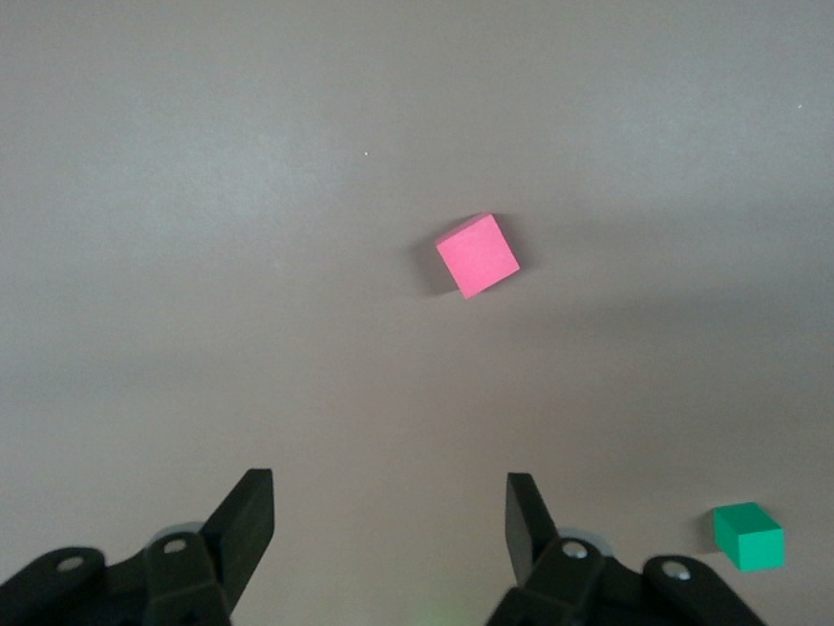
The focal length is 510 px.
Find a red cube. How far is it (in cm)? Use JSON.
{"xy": [477, 257], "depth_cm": 47.2}
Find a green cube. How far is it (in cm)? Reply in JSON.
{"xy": [747, 536], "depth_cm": 55.4}
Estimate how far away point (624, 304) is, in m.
0.54
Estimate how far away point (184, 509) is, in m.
0.60
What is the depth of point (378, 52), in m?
0.48
